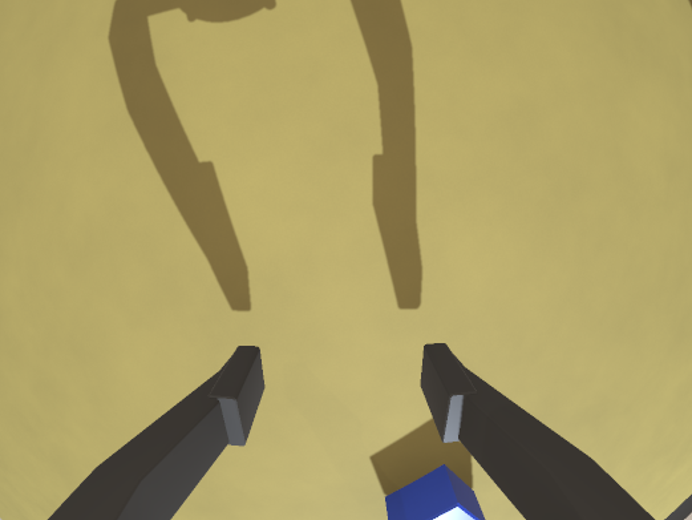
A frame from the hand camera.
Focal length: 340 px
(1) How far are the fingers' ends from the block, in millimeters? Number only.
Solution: 104
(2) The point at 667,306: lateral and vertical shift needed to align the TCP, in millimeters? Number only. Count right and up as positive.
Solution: (+218, +9)
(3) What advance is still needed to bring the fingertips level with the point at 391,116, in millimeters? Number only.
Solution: 22
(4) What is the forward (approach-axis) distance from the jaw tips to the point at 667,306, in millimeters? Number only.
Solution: 22
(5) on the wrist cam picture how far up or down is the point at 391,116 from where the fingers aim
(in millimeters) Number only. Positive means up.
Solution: +101
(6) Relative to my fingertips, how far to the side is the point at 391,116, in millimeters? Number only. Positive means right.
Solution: +21
